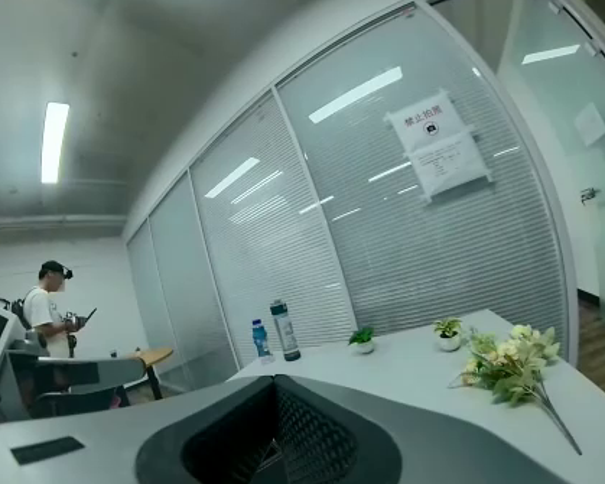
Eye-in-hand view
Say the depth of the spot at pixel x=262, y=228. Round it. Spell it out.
One hundred forty-nine centimetres
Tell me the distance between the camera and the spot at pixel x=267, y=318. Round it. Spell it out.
One hundred forty-seven centimetres
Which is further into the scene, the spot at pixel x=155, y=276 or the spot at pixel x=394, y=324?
The spot at pixel x=155, y=276
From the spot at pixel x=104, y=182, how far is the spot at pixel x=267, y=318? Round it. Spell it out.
Three hundred forty-one centimetres
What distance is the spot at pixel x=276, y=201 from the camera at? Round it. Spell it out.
One hundred forty-two centimetres
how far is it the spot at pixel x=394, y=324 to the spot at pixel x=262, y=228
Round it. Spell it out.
One hundred two centimetres
